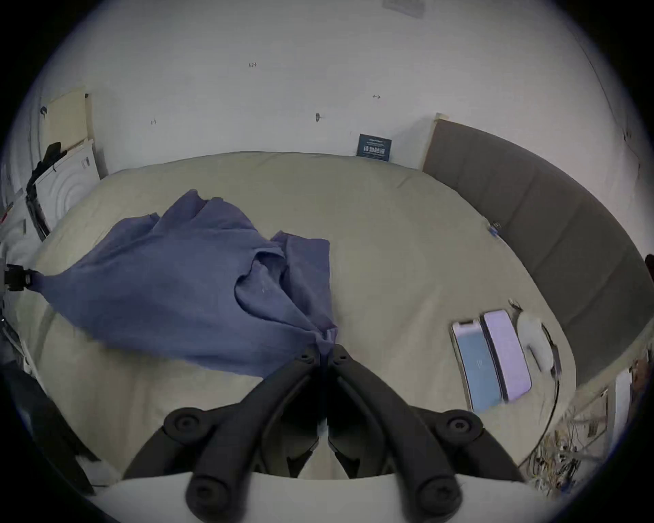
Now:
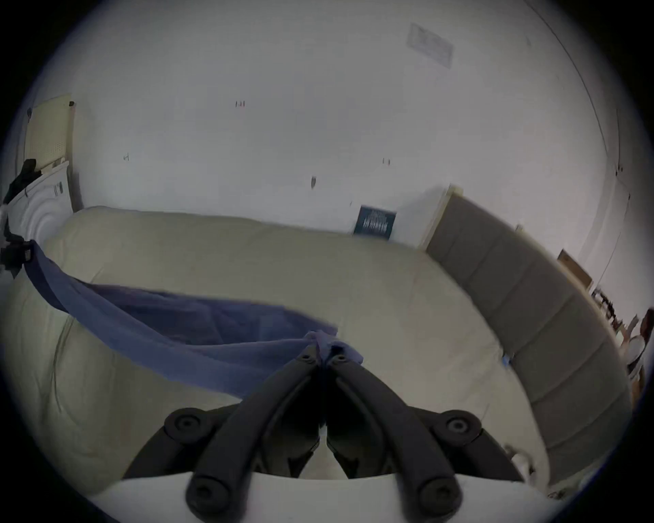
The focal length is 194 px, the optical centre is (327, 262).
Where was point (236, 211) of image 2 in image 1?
[256, 148]
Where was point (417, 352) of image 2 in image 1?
[404, 205]
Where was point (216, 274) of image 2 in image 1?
[246, 172]
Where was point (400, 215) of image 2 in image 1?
[395, 142]
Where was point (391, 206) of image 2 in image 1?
[386, 135]
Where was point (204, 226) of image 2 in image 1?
[231, 157]
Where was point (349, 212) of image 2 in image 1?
[350, 140]
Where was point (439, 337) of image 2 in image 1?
[425, 203]
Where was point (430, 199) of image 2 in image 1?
[421, 127]
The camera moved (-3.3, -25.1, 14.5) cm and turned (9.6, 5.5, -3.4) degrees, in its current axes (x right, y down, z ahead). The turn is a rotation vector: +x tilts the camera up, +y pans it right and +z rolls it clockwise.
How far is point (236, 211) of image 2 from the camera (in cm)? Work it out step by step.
Same point in image 1: (256, 148)
Lens distortion: too large to triangulate
Estimated depth ≈ 75.6 cm
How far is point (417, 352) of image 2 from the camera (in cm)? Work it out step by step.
Same point in image 1: (404, 205)
Lens distortion: too large to triangulate
Estimated depth ≈ 36.2 cm
